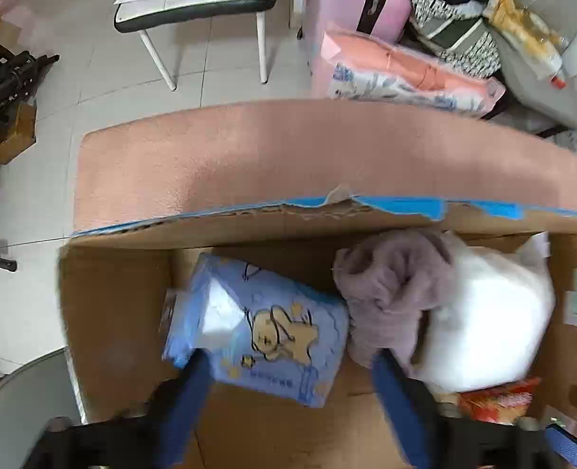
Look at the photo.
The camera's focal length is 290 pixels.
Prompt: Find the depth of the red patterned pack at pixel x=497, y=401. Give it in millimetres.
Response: 153 mm

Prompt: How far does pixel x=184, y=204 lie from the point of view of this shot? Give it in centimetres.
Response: 20.0 cm

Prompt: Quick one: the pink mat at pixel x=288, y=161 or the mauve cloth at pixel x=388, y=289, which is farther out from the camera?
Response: The pink mat

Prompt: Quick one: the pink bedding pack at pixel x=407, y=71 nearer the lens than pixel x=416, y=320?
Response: No

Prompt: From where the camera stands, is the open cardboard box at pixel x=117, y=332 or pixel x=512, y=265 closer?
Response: The open cardboard box at pixel x=117, y=332

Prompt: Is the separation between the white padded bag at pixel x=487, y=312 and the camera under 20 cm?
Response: Yes

